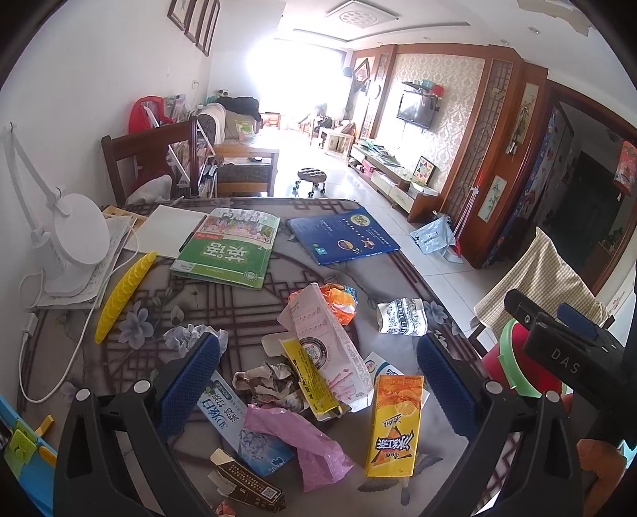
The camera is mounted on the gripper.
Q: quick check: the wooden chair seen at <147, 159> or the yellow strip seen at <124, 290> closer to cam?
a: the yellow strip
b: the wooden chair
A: a
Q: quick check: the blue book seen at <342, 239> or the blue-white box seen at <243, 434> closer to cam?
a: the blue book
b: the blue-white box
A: b
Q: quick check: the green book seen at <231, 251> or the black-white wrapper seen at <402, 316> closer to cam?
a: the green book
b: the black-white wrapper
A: b
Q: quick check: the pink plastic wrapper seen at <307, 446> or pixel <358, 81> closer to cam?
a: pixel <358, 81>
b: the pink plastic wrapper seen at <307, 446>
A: b
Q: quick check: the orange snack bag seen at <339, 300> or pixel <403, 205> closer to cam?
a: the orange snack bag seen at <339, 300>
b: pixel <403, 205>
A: a
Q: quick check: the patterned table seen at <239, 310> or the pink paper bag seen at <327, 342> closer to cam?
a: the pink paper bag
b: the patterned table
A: a
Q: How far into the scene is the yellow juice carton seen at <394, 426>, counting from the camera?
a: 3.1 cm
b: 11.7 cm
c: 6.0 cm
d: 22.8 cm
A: d
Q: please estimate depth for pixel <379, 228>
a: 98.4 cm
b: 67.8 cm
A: b
